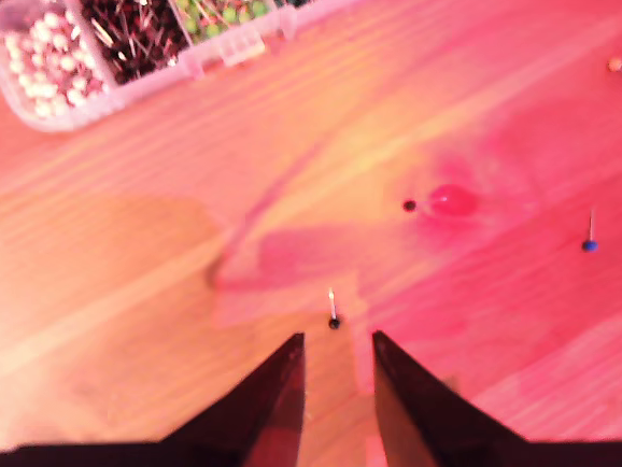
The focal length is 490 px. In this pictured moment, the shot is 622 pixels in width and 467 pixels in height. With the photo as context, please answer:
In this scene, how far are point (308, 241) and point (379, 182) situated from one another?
0.101 ft

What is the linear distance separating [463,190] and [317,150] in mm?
51

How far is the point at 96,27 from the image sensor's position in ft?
0.460

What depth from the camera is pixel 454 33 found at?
160 mm

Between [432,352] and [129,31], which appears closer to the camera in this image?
[129,31]

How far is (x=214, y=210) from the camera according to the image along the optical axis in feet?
0.517

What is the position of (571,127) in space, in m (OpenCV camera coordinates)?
(0.089, -0.036, 0.166)

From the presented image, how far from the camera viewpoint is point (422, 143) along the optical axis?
0.162 meters

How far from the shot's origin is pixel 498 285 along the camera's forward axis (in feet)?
0.550

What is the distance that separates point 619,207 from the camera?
6.67 inches

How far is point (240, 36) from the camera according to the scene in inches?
5.41

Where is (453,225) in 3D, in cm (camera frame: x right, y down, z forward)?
(4.9, -0.3, 16.5)

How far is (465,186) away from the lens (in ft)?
0.538

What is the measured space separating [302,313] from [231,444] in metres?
0.087

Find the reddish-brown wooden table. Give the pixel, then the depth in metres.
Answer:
[131, 300], 0.157 metres

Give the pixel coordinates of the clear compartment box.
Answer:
(131, 38)

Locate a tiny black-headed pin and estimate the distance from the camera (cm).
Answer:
(335, 320), 16.2 cm

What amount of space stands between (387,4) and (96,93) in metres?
0.094
